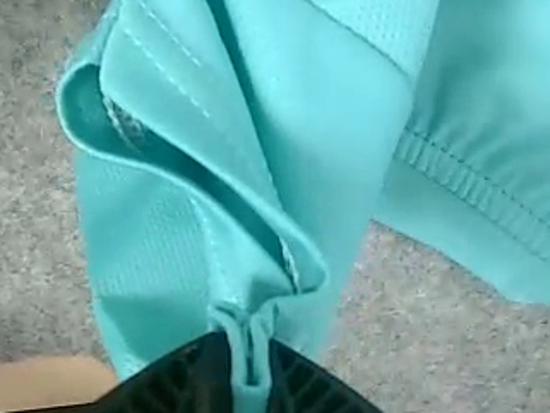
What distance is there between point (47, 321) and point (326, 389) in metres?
0.137

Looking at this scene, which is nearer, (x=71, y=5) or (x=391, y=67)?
(x=391, y=67)

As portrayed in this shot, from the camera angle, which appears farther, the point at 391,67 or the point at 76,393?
the point at 76,393

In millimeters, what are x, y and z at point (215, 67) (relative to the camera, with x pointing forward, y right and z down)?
(148, -11, -26)

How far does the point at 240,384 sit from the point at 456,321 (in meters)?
0.117

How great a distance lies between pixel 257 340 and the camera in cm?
13.5

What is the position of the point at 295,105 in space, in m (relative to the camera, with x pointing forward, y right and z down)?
(0.147, 0.004, -0.019)

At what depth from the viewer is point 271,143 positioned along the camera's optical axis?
0.148 m

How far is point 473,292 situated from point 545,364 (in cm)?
3.5

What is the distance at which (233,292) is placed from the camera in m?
0.146

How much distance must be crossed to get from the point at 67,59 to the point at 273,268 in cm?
9.1

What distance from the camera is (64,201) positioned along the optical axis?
21.6cm

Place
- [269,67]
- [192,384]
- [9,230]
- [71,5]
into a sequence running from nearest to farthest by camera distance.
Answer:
[192,384], [269,67], [71,5], [9,230]

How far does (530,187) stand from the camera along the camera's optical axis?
211mm

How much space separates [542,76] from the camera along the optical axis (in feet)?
0.650

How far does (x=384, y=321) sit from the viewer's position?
22.8cm

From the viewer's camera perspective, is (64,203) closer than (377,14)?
No

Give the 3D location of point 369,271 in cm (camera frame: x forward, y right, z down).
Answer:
(22.2, 2.7, 1.9)

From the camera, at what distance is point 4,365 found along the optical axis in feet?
0.786

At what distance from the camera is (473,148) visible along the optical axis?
20.6 centimetres

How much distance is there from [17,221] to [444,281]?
0.402ft

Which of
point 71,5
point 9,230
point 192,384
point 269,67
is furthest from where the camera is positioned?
point 9,230

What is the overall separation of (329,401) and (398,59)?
2.72 inches
